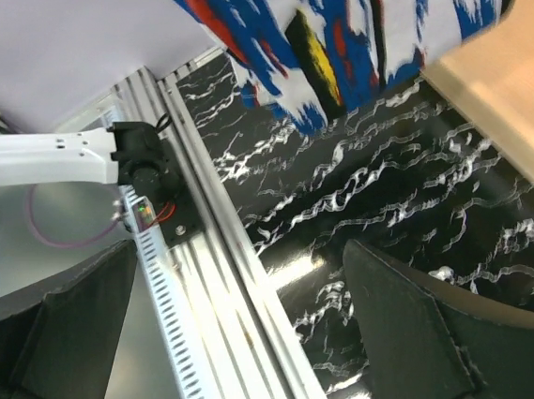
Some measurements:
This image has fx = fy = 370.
Query: What's the along-axis gap between the gripper tips and the cloth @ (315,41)?
Result: Approximately 0.205 m.
Query: Exercise: find the lateral displacement from the fingertips to the cloth.
Result: 0.061 m to the right or so.
